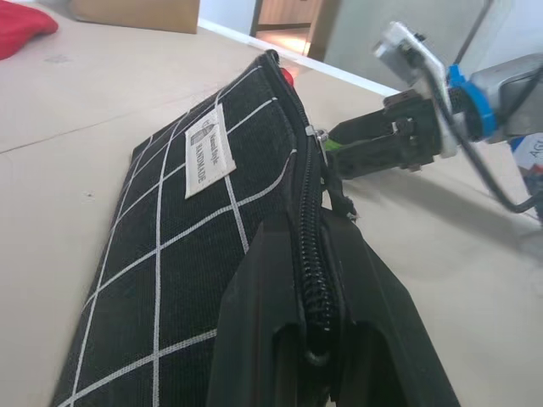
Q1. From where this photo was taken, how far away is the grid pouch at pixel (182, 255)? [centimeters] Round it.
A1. Roughly 14 cm from the viewpoint.

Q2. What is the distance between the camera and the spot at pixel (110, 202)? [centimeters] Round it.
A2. About 23 cm.

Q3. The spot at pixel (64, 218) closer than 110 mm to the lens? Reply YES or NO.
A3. NO

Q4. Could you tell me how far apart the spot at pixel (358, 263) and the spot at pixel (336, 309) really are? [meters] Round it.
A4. That's roughly 0.01 m.

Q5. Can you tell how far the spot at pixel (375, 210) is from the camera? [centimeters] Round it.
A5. The depth is 29 cm.

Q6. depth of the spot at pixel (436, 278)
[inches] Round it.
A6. That's 9 in.

